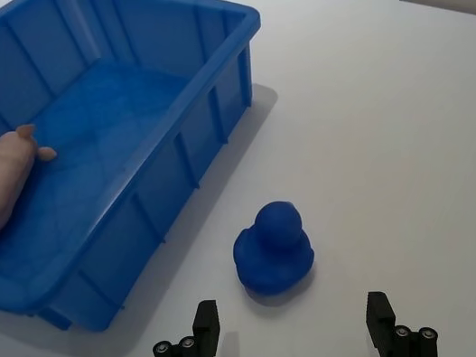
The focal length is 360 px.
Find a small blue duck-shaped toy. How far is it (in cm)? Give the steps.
Pixel: (275, 253)
Edge pixels: (257, 214), (286, 290)
Span in pixels = sqrt((286 - 257)^2 + (290 - 214)^2) = 81 px
True span ≈ 4.6 cm
Depth = focal length * true span / span in pixels = 360 * 4.6 / 81 = 20.4 cm
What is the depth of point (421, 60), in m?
0.35
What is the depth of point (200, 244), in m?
0.24
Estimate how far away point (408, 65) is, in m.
0.35
